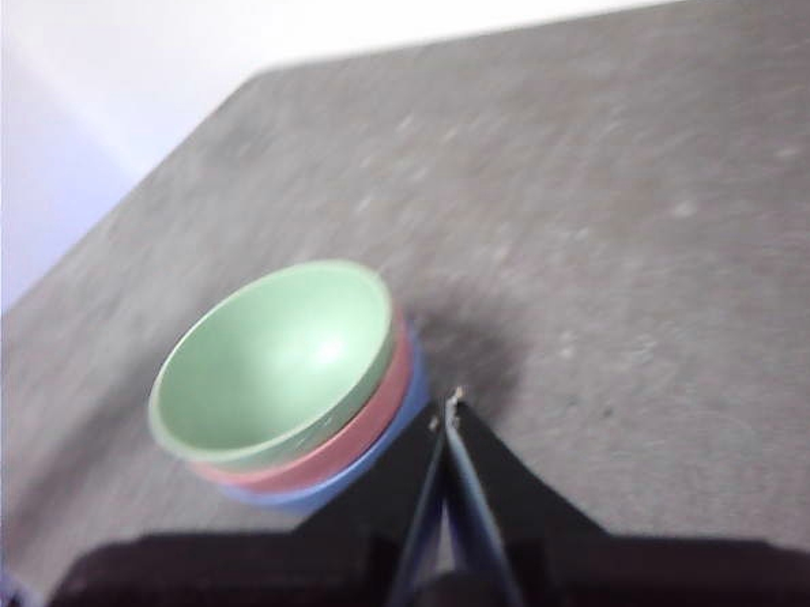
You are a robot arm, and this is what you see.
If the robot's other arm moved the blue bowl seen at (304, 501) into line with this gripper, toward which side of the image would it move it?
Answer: right
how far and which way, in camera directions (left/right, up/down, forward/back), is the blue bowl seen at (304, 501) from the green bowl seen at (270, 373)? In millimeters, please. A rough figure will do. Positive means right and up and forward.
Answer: (46, -56, -95)
